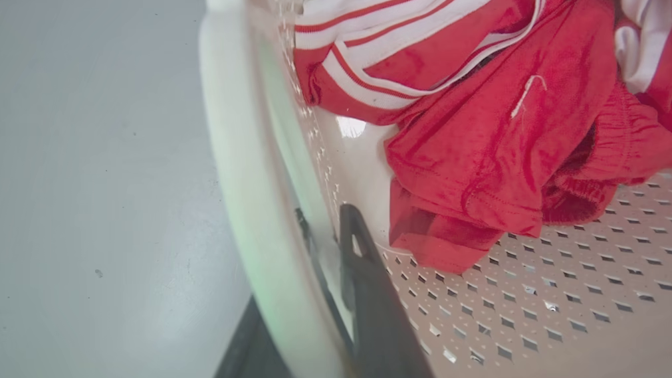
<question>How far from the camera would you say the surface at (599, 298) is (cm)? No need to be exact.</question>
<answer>22 centimetres</answer>
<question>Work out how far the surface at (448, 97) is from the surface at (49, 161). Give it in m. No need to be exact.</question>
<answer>0.51 metres</answer>
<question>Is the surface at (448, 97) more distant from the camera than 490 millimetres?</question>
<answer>no</answer>
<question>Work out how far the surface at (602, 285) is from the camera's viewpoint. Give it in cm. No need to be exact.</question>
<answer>22 centimetres</answer>
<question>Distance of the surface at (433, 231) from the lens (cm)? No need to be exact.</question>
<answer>25 centimetres</answer>
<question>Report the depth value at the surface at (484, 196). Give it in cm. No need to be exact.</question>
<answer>24 centimetres</answer>
